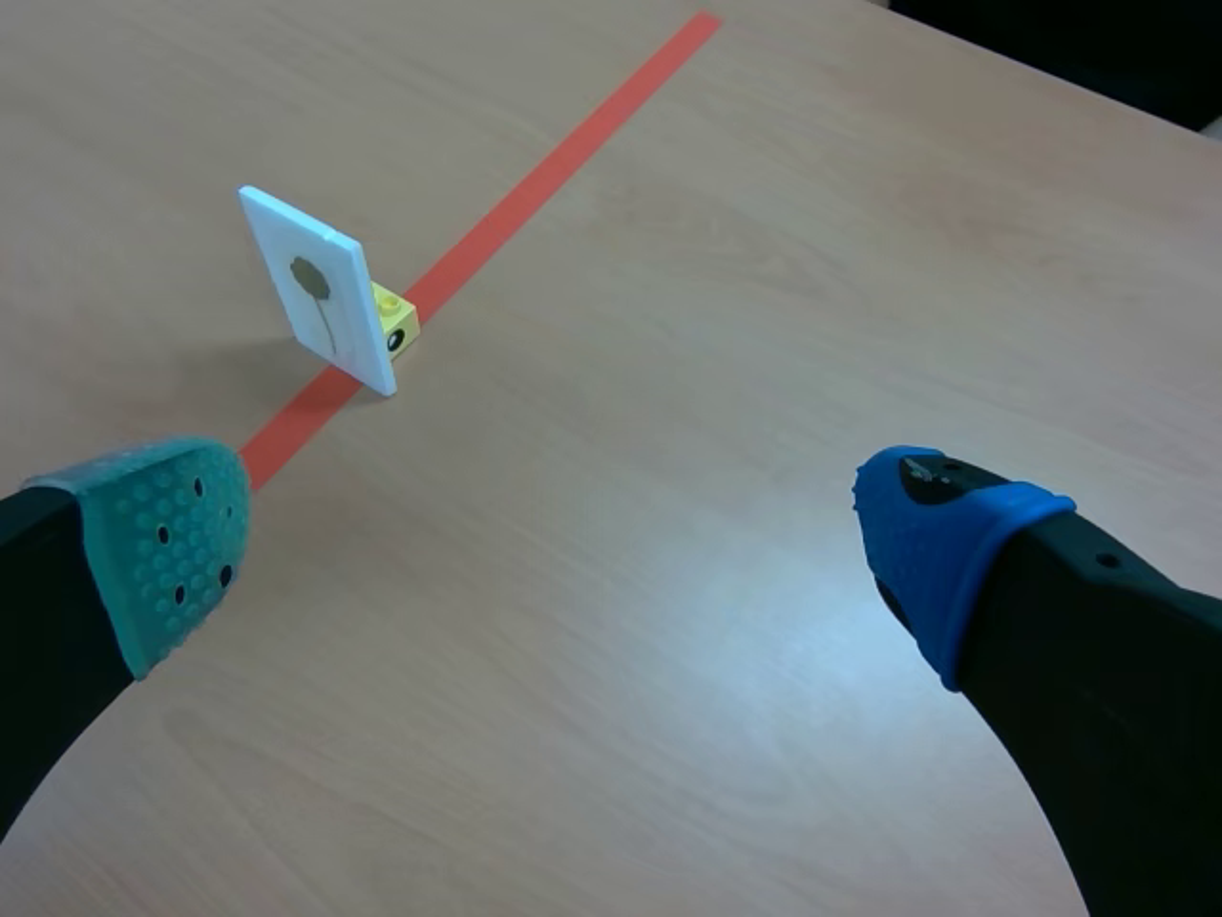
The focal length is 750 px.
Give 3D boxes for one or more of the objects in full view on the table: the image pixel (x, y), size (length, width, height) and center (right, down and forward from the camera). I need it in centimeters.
white square tile: [319, 274], [5.5, 1.0, 9.3], [-11.8, -6.2, 31.0] cm

